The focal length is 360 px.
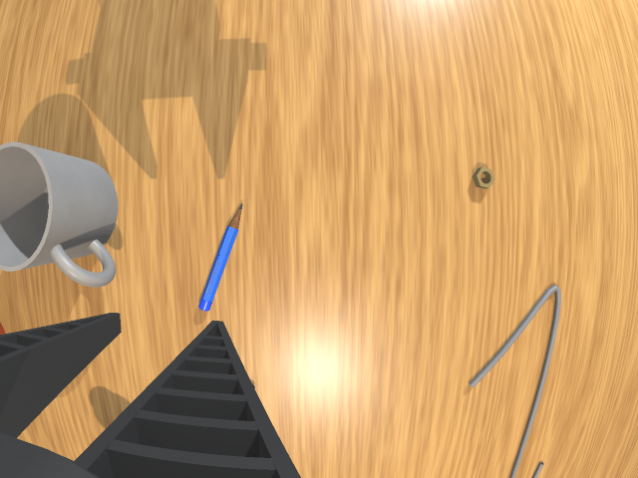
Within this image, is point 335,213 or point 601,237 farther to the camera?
point 601,237

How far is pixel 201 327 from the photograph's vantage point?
0.270m

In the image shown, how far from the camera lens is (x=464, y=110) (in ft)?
0.907

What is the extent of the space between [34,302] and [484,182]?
0.420 meters

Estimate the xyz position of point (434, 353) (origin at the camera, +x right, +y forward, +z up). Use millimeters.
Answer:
(100, 287, -97)

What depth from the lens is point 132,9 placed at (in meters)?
0.247

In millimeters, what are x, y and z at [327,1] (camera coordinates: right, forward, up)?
(10, 261, 204)

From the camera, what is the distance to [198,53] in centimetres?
25.6

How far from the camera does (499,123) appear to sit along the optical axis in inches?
11.02

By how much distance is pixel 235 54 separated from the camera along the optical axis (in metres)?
0.258

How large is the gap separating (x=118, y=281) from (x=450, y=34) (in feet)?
1.177

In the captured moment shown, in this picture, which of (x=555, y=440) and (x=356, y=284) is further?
(x=555, y=440)

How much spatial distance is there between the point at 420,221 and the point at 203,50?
0.225 m

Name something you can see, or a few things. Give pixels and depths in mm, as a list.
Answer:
- nut (487,176): 278 mm
- mug (24,209): 223 mm
- pencil (220,262): 259 mm

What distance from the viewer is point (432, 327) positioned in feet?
0.937

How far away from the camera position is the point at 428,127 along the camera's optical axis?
27.5 centimetres

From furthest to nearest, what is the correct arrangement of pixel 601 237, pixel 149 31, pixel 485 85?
pixel 601 237, pixel 485 85, pixel 149 31

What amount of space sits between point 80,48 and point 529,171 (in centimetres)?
42.7
